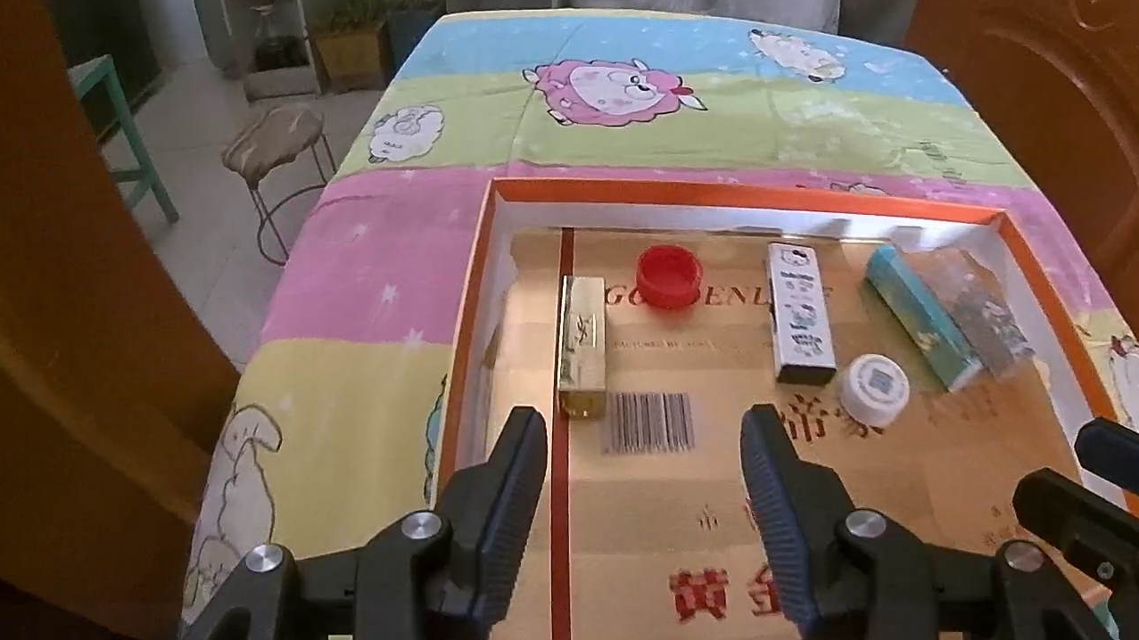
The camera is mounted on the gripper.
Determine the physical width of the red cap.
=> 0.031 metres
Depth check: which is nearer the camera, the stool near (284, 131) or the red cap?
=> the red cap
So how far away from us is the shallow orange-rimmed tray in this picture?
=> 0.160 metres
